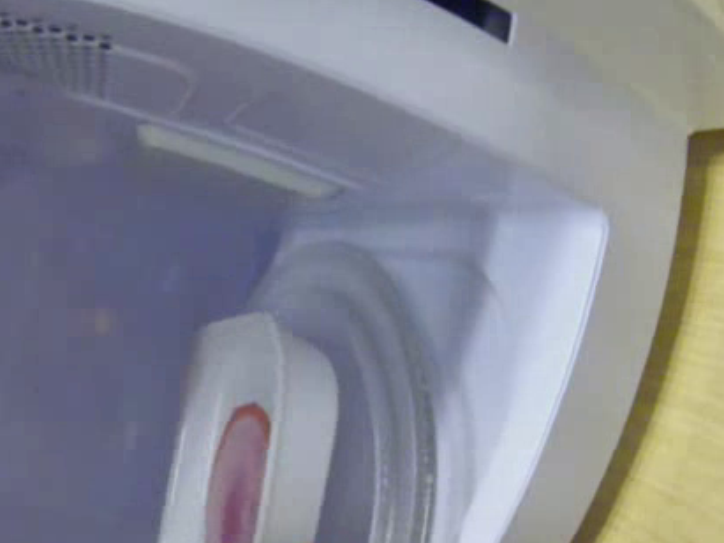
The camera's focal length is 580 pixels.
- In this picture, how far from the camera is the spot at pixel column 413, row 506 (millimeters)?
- 141 mm
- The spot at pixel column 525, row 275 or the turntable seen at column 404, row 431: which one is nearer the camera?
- the spot at pixel column 525, row 275
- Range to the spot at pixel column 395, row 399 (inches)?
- 6.5 in
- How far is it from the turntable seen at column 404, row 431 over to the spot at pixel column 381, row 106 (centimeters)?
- 10.3 cm
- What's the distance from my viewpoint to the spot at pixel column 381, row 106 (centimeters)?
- 9.7 cm
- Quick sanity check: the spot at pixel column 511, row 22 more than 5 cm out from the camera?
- yes
